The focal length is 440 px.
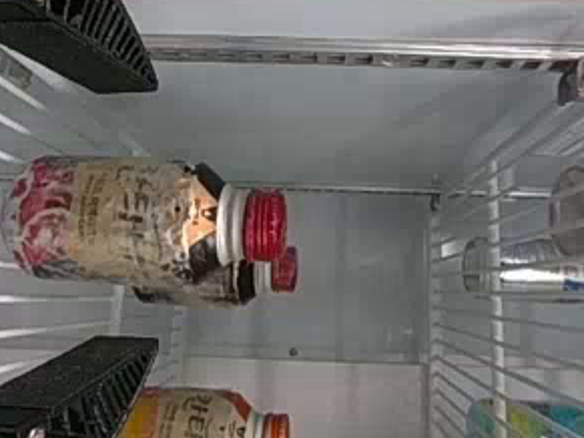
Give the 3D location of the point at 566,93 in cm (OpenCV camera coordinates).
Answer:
(13.9, -6.3, 21.0)

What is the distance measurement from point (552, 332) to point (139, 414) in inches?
17.29

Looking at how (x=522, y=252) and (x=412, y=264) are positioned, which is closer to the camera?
(x=522, y=252)

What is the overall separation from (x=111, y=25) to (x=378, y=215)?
40.8cm

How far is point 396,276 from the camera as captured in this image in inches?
19.69

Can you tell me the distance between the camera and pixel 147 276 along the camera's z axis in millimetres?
214

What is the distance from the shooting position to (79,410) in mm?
121

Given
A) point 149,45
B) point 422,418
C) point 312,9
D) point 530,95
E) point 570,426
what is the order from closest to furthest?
point 312,9, point 149,45, point 530,95, point 570,426, point 422,418

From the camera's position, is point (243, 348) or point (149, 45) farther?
point (243, 348)

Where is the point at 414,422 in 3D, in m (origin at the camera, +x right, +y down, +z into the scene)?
(0.130, 0.216, 0.457)

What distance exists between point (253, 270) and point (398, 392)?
0.238 meters

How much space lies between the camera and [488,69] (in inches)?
8.55

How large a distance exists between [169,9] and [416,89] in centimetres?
13.8

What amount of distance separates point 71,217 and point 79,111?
0.101 meters

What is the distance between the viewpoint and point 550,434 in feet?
0.990

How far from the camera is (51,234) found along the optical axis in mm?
207

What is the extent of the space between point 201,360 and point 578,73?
0.436 metres

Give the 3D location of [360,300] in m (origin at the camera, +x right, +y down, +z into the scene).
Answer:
(0.079, 0.093, 0.499)

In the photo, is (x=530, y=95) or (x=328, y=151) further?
(x=328, y=151)

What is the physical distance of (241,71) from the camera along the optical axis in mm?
236

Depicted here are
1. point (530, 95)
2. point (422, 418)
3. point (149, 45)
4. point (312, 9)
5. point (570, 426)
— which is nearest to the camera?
point (312, 9)

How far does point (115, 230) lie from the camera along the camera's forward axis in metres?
0.203

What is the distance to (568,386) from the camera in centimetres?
44.9
